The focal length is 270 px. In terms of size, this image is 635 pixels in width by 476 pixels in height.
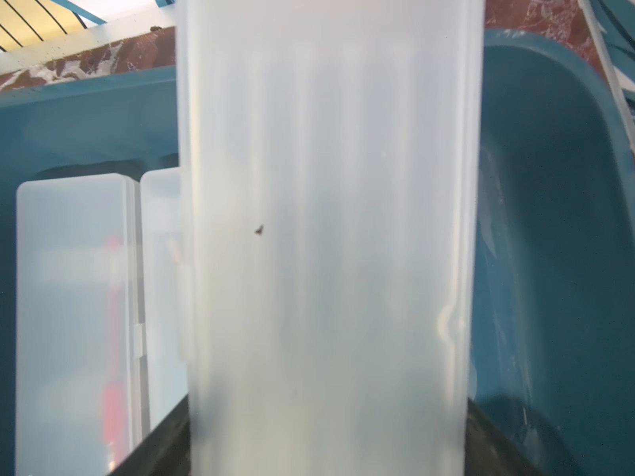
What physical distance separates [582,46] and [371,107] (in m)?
0.241

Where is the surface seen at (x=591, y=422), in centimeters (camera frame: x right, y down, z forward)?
(14.0, 8.8, 13.5)

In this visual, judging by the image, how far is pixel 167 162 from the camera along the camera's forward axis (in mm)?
171

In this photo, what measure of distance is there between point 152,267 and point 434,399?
6.48 inches

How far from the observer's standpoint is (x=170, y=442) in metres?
0.061

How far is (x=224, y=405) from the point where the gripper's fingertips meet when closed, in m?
0.037

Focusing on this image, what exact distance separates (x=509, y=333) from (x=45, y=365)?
0.292m

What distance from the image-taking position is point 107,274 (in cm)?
16.9

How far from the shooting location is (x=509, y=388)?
16.8 centimetres

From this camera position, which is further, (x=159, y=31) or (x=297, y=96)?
(x=159, y=31)

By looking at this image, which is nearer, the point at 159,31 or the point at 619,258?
the point at 619,258

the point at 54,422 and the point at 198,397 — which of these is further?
the point at 54,422

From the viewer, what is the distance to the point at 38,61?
22.2 cm

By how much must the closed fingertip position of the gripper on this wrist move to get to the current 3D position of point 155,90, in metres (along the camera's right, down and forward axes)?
(-0.080, -0.116, 0.034)

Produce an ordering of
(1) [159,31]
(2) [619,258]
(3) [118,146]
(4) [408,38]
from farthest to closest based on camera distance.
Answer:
(1) [159,31] → (3) [118,146] → (2) [619,258] → (4) [408,38]

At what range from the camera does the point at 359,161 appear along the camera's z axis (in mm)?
66

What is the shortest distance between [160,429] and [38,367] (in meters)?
0.176

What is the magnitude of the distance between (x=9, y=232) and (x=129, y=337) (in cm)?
9.3

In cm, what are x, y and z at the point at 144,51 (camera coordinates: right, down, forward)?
(-13.5, -13.6, 21.0)

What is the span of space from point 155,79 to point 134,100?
0.017m

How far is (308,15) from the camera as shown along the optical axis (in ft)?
0.216

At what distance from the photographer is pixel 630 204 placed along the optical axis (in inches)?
4.60

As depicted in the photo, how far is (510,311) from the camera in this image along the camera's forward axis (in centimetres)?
17.1

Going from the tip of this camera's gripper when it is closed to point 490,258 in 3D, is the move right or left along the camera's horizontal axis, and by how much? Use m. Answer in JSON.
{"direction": "right", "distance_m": 0.112}

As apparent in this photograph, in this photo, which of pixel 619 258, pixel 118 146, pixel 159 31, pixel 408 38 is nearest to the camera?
pixel 408 38

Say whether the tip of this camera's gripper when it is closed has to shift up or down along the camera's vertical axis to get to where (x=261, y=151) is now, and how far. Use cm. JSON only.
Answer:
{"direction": "up", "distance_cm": 7.0}

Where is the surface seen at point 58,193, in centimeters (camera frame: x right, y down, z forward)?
(-16.4, -2.6, 17.3)
